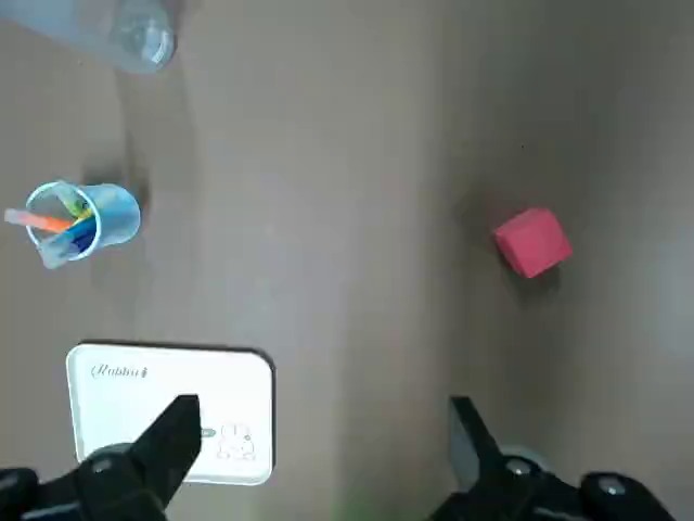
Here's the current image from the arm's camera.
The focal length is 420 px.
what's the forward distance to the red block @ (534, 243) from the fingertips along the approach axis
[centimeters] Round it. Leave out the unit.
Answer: 36
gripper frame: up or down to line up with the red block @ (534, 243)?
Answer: up
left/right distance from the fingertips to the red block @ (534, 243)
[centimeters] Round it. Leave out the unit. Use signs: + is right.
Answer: 22
